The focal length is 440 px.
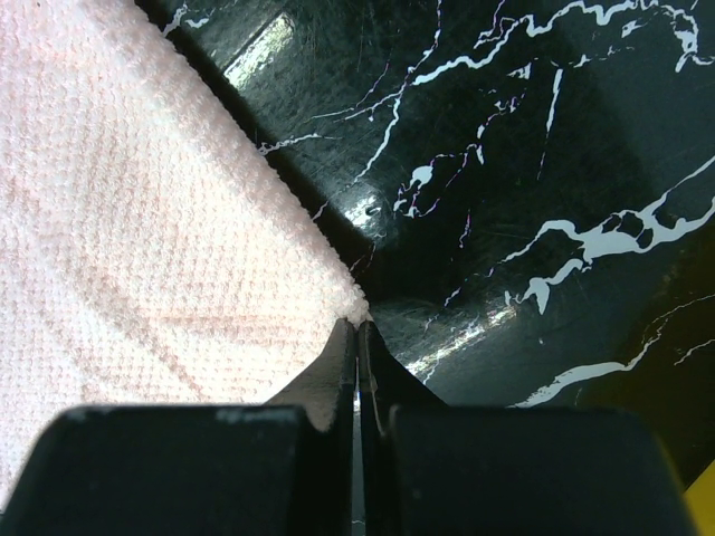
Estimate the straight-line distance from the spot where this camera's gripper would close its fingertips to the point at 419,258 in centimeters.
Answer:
3.3

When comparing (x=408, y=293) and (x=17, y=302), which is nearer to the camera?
(x=408, y=293)

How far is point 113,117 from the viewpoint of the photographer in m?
0.15

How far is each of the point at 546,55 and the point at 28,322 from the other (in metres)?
0.22

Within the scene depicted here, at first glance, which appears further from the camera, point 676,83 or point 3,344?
point 3,344

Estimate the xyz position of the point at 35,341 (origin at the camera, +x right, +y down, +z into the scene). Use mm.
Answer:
(-143, 30, 189)

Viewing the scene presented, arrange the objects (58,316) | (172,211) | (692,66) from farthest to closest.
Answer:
(58,316), (172,211), (692,66)

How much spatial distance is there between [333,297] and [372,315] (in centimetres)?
2.0

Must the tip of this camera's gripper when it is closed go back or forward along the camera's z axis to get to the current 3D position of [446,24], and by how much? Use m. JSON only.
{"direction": "back", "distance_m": 0.021}

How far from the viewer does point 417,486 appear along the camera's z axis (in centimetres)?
3.1

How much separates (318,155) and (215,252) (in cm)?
5.1

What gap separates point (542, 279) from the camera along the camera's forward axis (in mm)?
149

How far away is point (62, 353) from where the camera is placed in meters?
0.19

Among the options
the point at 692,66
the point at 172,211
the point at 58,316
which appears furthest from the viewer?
the point at 58,316

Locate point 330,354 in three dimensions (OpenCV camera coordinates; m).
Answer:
(-0.008, 0.020, 0.109)

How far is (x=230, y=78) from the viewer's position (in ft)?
0.47

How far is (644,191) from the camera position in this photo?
0.13 metres

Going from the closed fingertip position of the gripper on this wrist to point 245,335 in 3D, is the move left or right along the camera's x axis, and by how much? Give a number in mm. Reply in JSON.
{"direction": "left", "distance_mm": 43}

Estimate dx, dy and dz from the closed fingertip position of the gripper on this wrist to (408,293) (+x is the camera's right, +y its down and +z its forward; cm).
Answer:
(1.9, -1.2, 1.0)

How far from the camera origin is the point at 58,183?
0.520 feet

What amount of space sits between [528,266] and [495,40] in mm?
71

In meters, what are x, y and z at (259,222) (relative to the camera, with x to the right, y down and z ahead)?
(-0.035, -0.017, 0.150)

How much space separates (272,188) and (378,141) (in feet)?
0.13

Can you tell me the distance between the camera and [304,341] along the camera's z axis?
0.530 ft

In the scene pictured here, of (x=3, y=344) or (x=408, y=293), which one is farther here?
(x=3, y=344)

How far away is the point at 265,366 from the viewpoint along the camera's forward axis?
0.17 metres

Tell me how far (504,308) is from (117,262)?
5.73 inches
